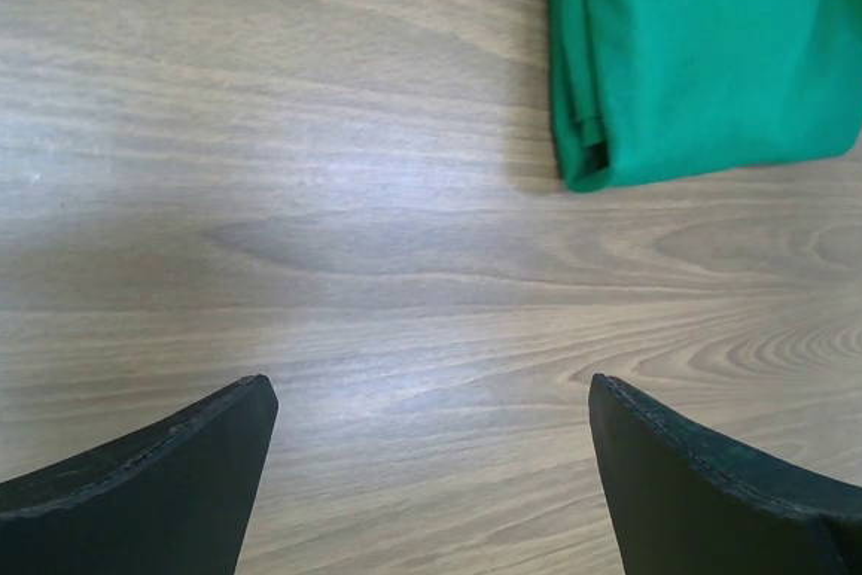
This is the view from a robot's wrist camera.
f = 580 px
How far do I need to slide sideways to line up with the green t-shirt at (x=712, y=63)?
Close to 0.126 m to the right.
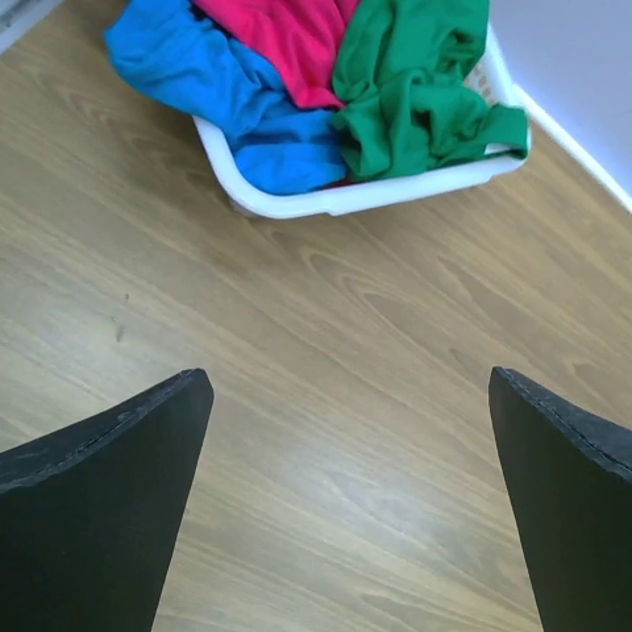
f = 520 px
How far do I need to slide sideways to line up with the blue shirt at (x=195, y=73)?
Close to 0.089 m to the left.
